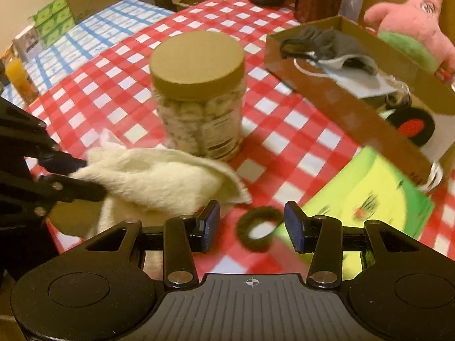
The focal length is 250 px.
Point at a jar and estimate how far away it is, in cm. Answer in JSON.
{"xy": [196, 69], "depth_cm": 20.1}
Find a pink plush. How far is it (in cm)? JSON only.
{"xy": [414, 19], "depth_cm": 36.5}
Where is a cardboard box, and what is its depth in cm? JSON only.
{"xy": [355, 115], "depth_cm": 30.3}
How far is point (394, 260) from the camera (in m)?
0.06
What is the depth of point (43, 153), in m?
0.14
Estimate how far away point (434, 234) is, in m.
0.24
